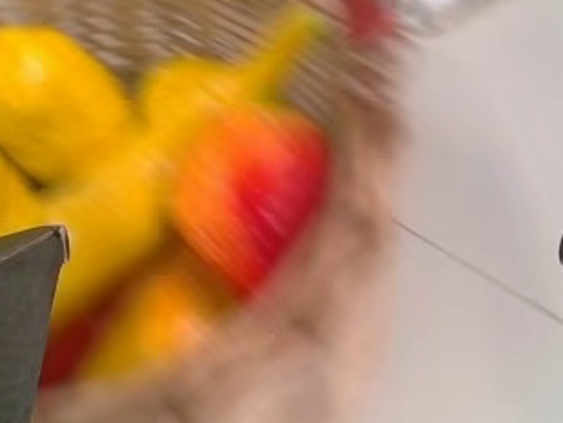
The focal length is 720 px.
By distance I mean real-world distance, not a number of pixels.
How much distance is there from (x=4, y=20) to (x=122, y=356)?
13.2 cm

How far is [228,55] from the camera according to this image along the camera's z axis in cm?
25.3

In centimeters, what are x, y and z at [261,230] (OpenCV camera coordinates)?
(-0.5, 0.5, 18.5)

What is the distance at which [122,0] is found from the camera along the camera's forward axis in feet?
0.845

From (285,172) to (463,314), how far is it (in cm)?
8.9

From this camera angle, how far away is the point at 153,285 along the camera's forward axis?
0.670ft

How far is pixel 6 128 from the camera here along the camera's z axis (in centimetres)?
23.1

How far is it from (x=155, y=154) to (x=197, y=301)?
0.167ft

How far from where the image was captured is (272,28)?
0.758ft

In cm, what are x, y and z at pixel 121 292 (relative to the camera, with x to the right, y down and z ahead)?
(-4.7, 2.4, 21.0)

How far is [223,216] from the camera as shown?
19.1 centimetres

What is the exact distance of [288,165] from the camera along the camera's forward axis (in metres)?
0.194

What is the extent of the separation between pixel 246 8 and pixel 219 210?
0.084 metres

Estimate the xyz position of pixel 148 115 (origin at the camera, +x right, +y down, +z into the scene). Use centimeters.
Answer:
(-4.4, -3.1, 23.4)

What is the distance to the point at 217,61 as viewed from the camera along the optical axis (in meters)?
0.255

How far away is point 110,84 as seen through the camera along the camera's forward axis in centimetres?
24.4
